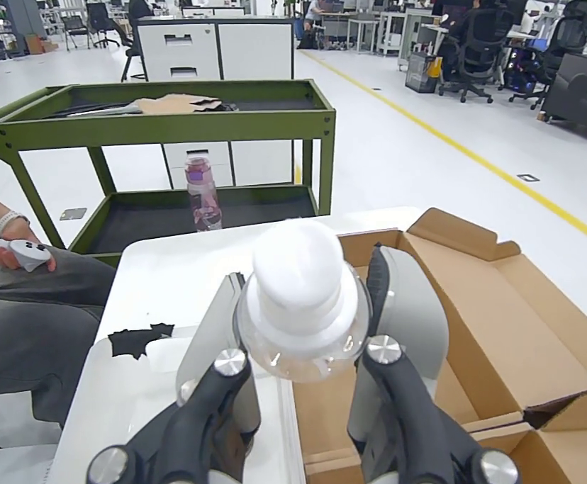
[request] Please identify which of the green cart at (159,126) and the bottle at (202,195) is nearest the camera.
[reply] The green cart.
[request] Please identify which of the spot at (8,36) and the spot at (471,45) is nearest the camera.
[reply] The spot at (471,45).
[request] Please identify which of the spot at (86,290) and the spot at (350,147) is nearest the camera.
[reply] The spot at (86,290).
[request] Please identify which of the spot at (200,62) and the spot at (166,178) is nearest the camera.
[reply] The spot at (200,62).
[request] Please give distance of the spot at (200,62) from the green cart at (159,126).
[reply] 1.12 metres.
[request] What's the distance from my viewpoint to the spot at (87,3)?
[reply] 5.48 metres.
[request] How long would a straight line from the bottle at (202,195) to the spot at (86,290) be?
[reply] 0.37 metres.
